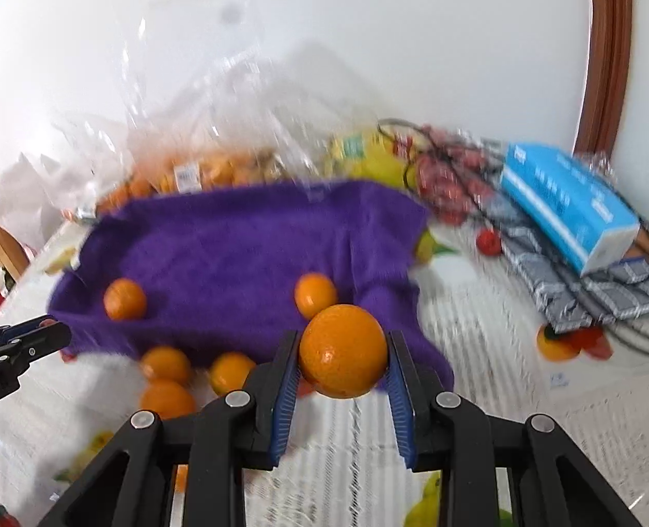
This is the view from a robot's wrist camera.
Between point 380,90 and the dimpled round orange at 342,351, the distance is 44.5 centimetres.
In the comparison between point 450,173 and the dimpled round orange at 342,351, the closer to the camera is the dimpled round orange at 342,351.
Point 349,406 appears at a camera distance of 19.4 centimetres.
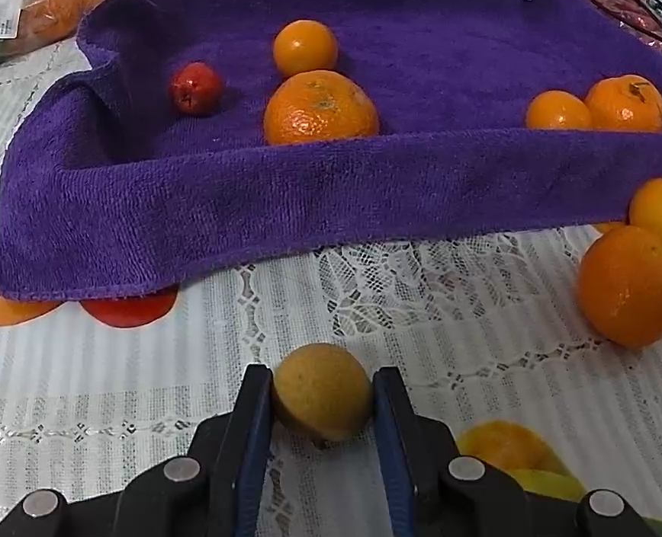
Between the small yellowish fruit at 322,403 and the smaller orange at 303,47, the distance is 17.0 centimetres.
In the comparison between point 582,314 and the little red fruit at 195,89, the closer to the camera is point 582,314.
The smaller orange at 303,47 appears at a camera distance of 20.6 centimetres.
